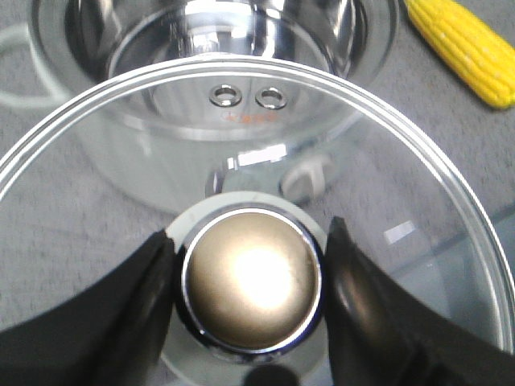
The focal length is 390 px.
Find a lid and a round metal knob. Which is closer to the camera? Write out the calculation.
Lid: at (77, 161), depth ≈ 35.0 cm
Round metal knob: at (253, 279), depth ≈ 10.7 cm
Compare the depths: 10.7 < 35.0
Closer: round metal knob
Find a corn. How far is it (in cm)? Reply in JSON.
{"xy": [471, 48], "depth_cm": 39.6}
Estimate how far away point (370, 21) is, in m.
0.270
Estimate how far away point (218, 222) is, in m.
0.113
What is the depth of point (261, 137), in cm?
22.5
